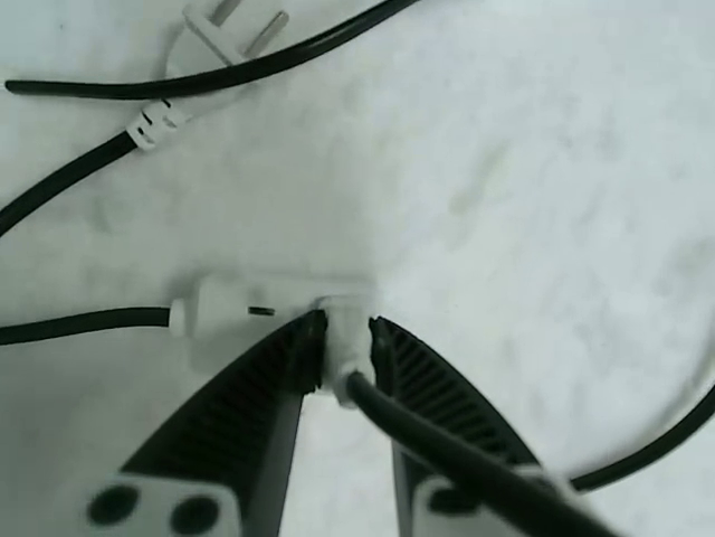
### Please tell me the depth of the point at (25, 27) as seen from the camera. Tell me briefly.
I'd estimate 13.8 cm.

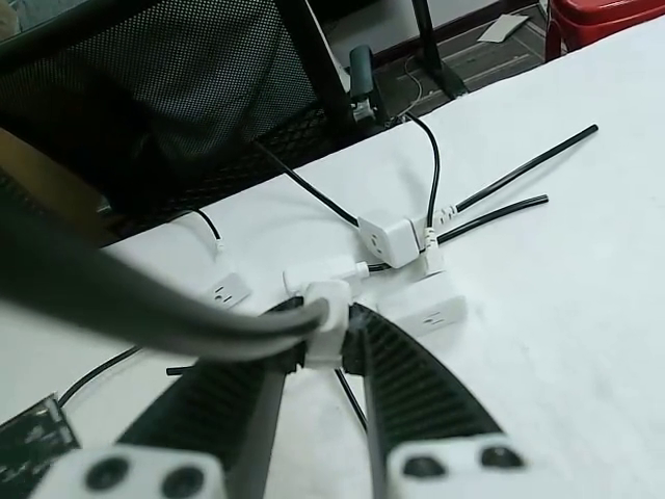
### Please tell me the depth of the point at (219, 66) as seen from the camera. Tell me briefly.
I'd estimate 52.3 cm.

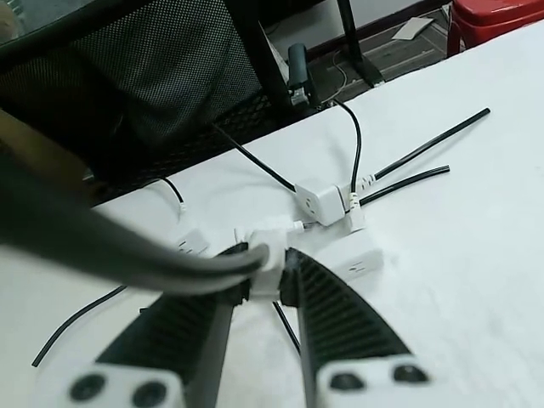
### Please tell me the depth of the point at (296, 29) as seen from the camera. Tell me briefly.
I'd estimate 177.6 cm.

